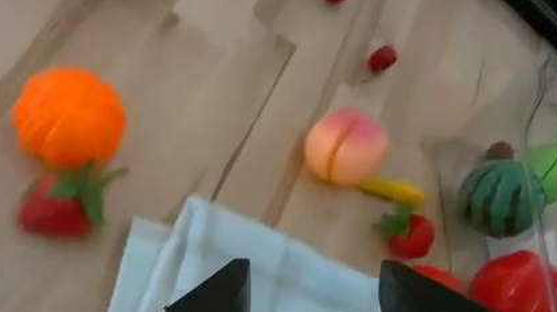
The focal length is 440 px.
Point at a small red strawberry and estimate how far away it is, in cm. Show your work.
Position in the image: (62, 205)
Edge pixels: (50, 235), (84, 165)
Size in pixels = sqrt((84 - 50)^2 + (235 - 165)^2) = 78 px
Physical size: about 3.8 cm
Depth = focal length * physical size / size in pixels = 440 * 3.8 / 78 = 21.4 cm
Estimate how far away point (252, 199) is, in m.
0.281
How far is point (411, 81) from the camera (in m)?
0.394
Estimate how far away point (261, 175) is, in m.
0.289
